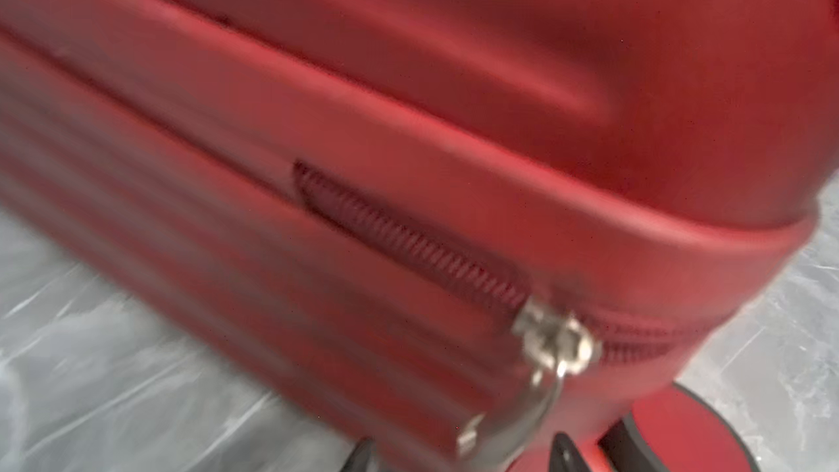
Which way do you shift the gripper sideways to widen the gap between it and the wheel at <683, 459>?
Answer:
Left
Compared to the luggage at <437, 89>, which way vertically is the wheel at <683, 459> in the image, down or up?
Answer:
Down
Which horizontal direction does the luggage at <437, 89> take toward the wheel at <683, 459> in this image, right or left?
Answer:
Right
Would a robot that picked up the luggage at <437, 89> and carried it to the wheel at <683, 459> need to move it farther from the camera or closer to the camera?
Answer:
Farther
